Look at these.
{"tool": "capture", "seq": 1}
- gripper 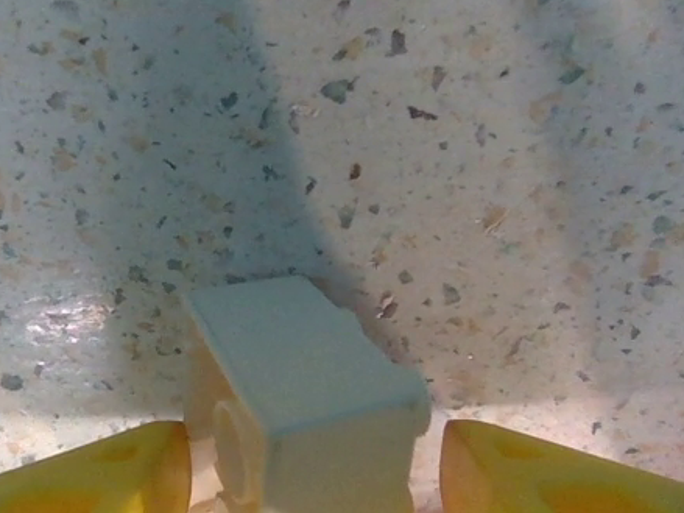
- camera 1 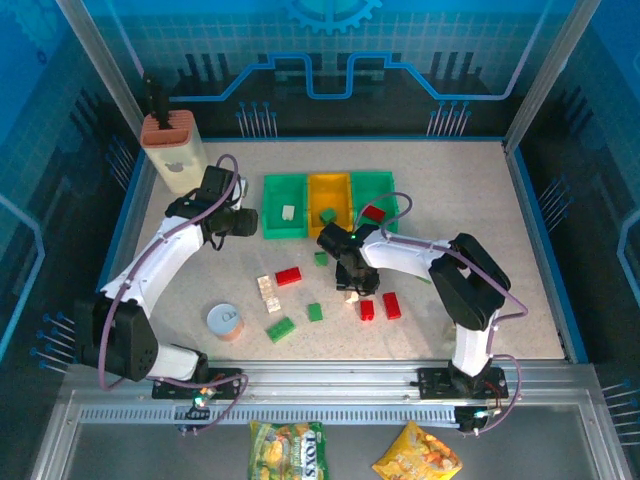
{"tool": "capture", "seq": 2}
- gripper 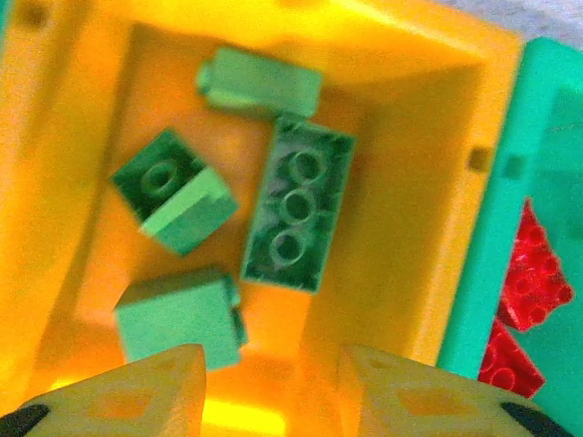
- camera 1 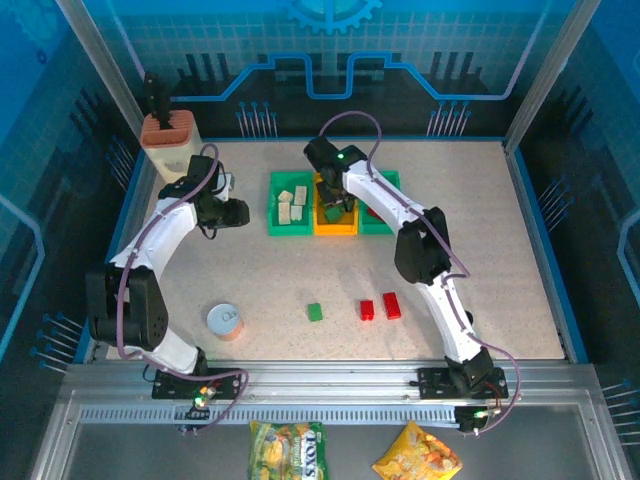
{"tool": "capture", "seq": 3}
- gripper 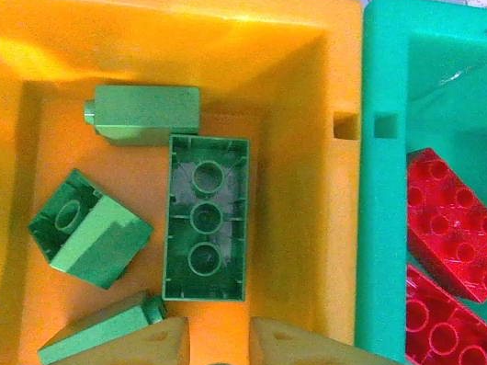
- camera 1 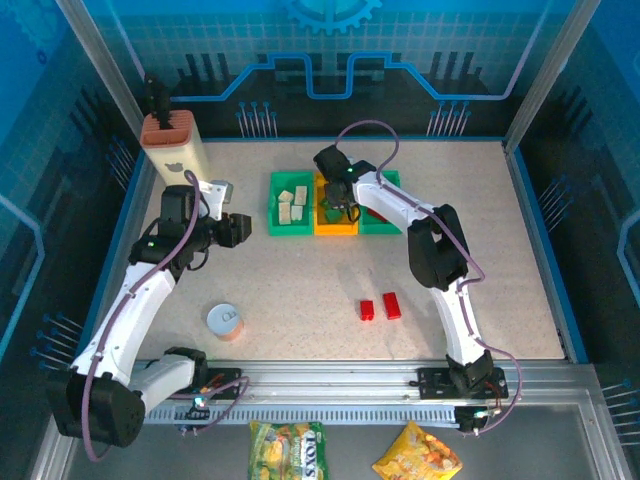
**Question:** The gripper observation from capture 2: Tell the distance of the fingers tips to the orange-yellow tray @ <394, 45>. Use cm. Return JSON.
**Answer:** {"result_cm": 9.1}

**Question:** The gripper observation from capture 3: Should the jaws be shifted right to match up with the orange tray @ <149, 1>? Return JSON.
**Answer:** {"result": false}

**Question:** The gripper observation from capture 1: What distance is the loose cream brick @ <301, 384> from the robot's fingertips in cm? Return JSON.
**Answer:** {"result_cm": 2.5}

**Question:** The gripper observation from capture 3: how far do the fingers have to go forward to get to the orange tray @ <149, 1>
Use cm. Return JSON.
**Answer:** {"result_cm": 3.4}

